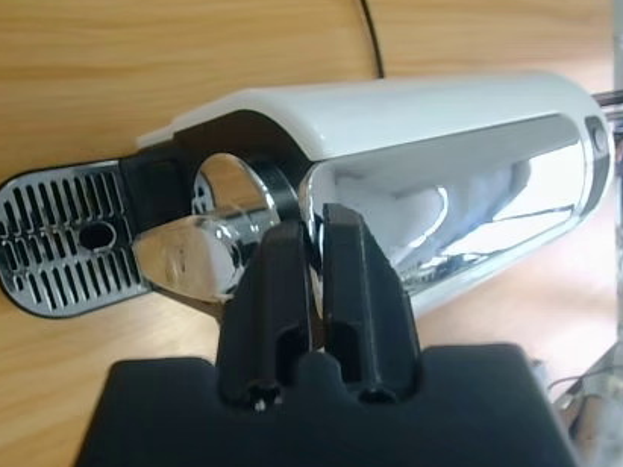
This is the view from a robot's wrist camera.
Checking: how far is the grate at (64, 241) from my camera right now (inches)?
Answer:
That's 9.7 inches.
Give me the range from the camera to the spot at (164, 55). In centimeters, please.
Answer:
Its depth is about 29.8 centimeters.
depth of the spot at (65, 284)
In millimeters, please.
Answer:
Close to 249 millimeters.
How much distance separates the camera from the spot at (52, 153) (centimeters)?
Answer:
The spot at (52, 153) sits about 26.2 centimeters away.
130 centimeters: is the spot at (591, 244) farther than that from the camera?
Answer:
nope
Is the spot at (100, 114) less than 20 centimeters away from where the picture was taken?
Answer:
nope
